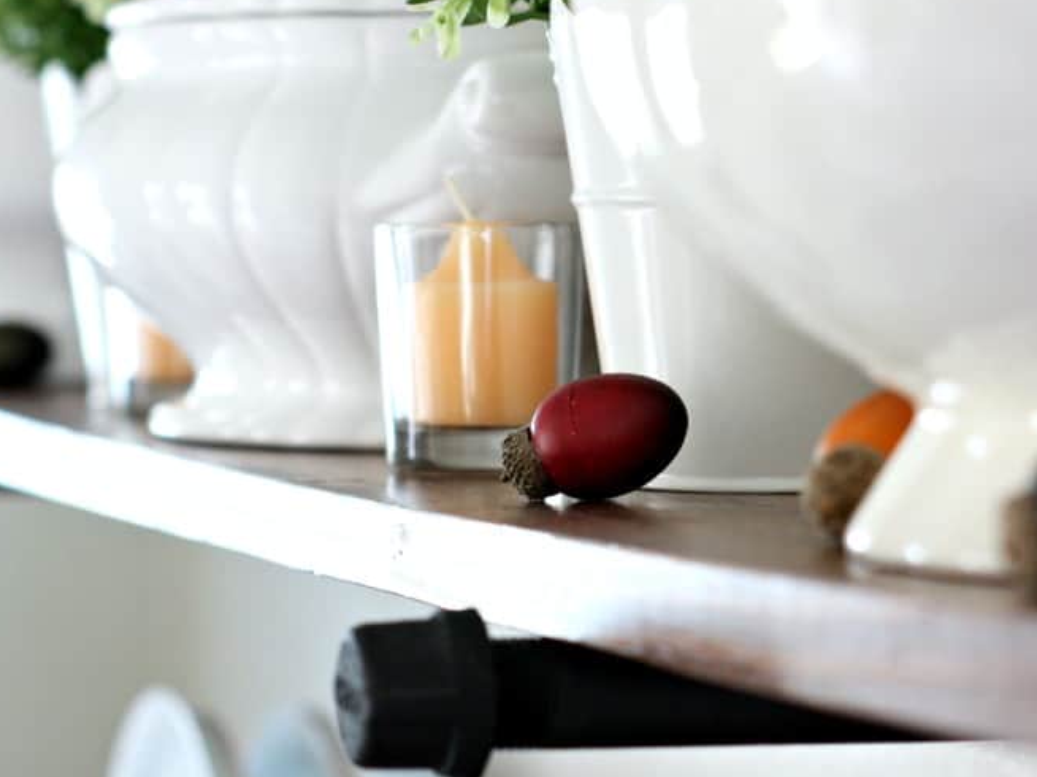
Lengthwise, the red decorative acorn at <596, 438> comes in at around 4.7 cm.
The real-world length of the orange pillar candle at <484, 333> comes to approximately 5.8 cm.
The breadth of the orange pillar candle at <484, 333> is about 4.1 cm.
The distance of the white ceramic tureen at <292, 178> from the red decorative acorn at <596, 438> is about 30.0 cm.
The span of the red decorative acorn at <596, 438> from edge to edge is 2.9 cm.
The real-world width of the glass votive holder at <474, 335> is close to 6.1 cm.
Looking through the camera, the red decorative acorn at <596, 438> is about 87.4 cm away.
